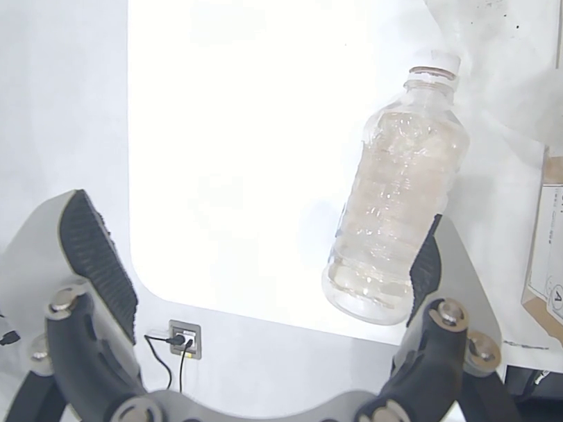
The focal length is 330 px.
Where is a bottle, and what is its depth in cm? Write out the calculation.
Location: (413, 141)
Endpoints: (354, 315), (445, 52)
Apparent size = √((445 − 354)² + (315 − 52)²) = 278 px
Physical size ≈ 17.8 cm
Depth = focal length × physical size / apparent size = 330 × 17.8 / 278 = 21.1 cm
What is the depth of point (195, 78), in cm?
30.4
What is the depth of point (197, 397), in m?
1.065
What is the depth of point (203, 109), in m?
0.305
